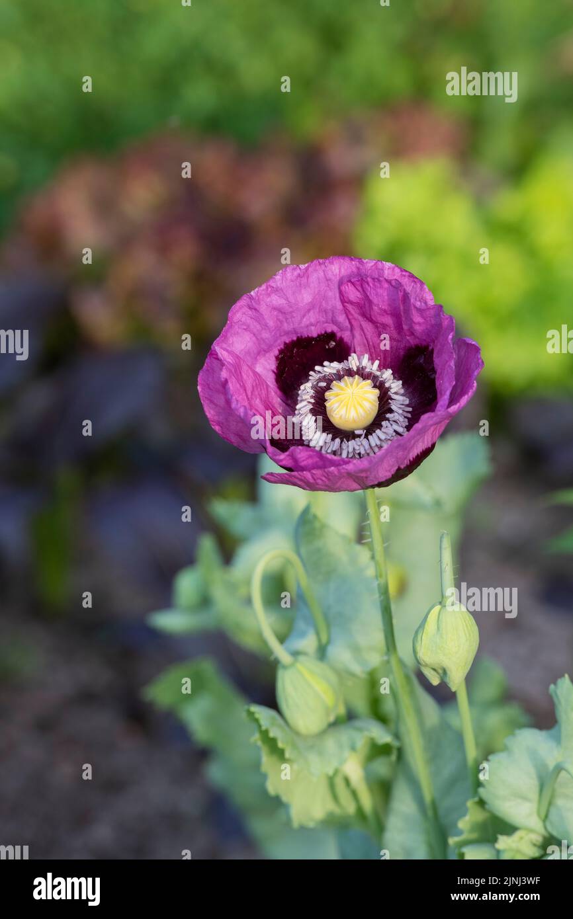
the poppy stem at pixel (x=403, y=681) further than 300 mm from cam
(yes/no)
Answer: Yes
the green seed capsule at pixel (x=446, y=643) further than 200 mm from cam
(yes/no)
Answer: Yes
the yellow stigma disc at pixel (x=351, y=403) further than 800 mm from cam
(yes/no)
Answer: No
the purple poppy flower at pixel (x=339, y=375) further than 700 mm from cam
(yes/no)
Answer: No
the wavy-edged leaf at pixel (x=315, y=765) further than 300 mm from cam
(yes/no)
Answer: Yes
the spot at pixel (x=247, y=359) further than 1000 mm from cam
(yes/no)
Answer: No
